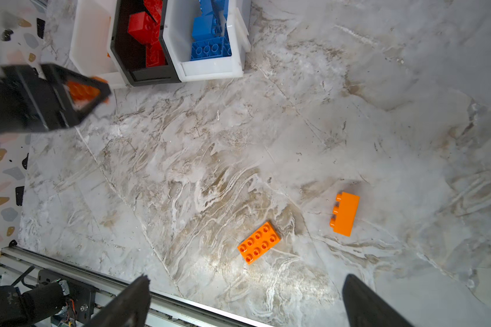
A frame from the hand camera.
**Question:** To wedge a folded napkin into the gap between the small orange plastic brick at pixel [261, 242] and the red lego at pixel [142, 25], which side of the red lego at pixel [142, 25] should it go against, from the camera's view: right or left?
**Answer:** right

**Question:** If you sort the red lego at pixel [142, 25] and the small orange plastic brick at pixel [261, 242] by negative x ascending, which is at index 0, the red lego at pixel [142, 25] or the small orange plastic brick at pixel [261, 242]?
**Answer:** the small orange plastic brick

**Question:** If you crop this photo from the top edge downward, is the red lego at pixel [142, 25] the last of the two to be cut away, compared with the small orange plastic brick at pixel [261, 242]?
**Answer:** no

